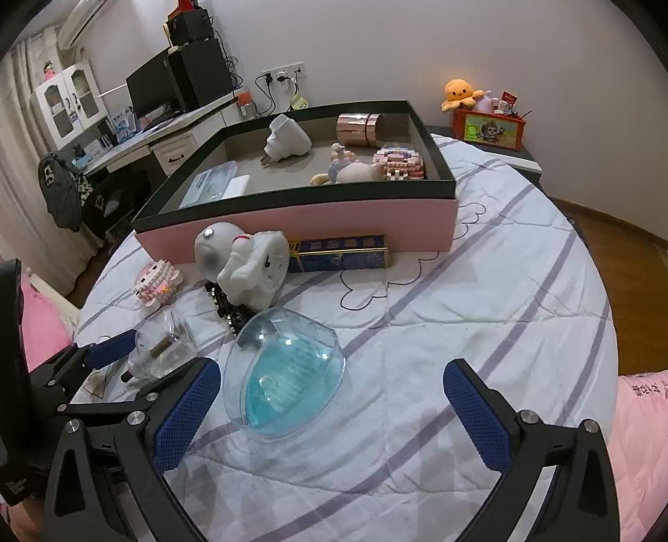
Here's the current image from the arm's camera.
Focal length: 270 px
The 3D distance between pixel column 512, row 203 and pixel column 403, row 472 comes to 24 centimetres.
From the lens, pixel column 403, row 472 is about 10 centimetres away.
The estimated depth of pixel column 511, row 195 from the camera is 22 centimetres.
